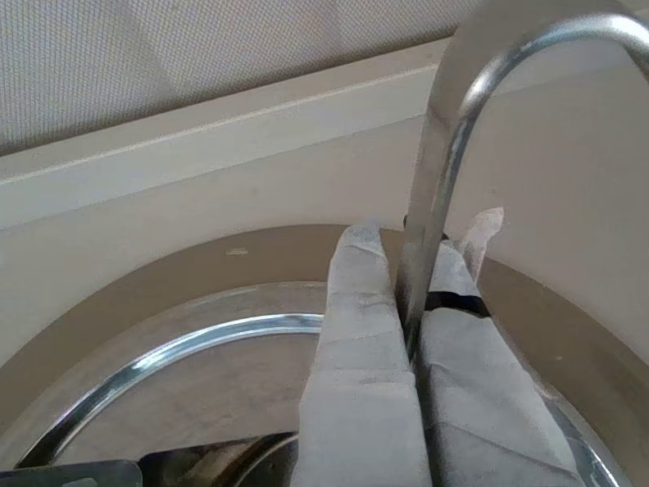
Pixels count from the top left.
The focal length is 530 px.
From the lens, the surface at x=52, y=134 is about 25 centimetres away.
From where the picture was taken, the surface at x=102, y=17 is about 21 centimetres away.
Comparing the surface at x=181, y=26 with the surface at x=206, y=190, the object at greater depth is the surface at x=206, y=190.
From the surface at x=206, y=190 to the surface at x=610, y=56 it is 22 centimetres.
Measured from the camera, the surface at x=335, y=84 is 24 centimetres away.
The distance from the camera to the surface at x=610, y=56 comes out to 27 centimetres.
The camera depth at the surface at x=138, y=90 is 24 centimetres.
